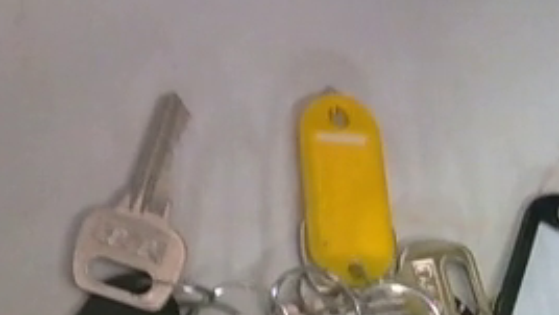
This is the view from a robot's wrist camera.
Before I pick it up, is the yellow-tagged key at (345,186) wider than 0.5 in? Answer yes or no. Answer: yes
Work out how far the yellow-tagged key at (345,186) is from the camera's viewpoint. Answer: around 20.1 cm
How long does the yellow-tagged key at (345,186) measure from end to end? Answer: around 4.8 cm
